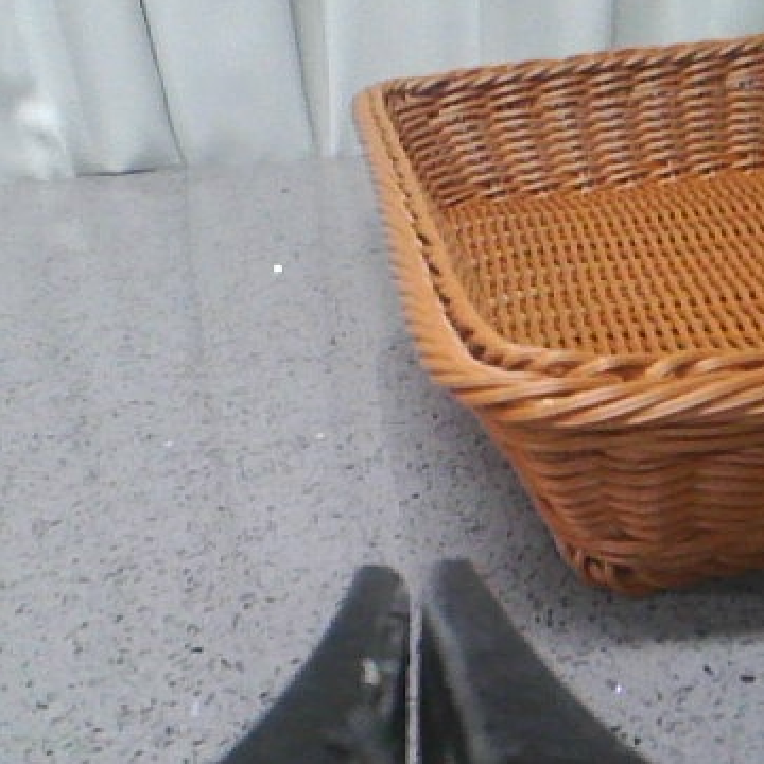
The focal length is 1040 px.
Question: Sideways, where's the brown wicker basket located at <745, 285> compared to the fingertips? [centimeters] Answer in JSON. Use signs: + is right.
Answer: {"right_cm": 12.5}

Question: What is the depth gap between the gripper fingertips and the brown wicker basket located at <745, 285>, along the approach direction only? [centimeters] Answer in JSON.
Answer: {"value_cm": 26.4}

